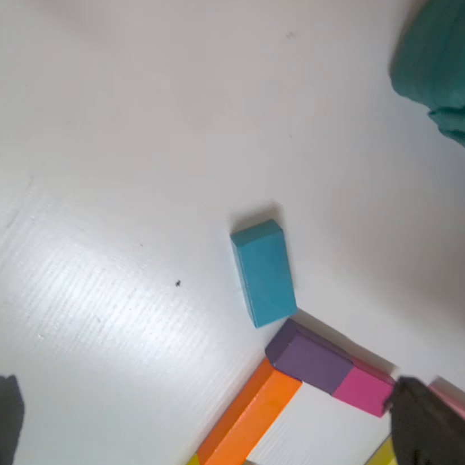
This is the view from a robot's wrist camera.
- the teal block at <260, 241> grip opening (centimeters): 3.0
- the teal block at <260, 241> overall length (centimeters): 6.1
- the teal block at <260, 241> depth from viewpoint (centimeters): 21.9
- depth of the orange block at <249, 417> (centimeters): 26.2
